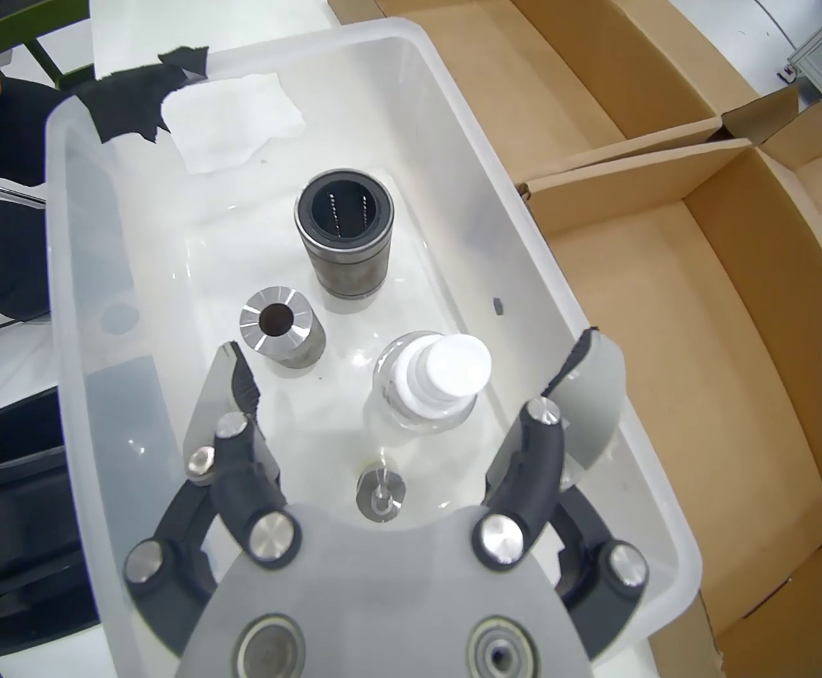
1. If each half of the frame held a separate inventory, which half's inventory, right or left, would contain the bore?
left
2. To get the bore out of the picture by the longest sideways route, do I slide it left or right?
right
